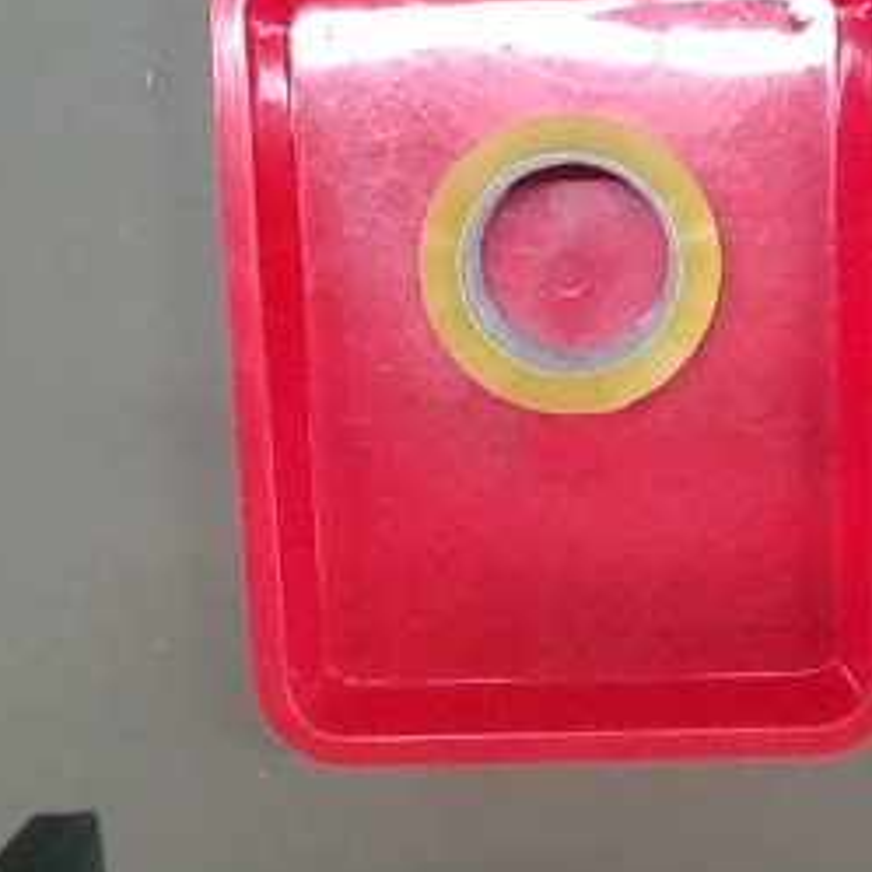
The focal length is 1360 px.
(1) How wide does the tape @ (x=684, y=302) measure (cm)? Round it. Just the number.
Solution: 11
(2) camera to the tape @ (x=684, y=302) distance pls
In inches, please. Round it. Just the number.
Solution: 20
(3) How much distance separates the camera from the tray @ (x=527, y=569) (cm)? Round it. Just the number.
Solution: 57
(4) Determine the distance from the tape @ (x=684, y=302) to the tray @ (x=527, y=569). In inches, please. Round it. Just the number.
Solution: 6
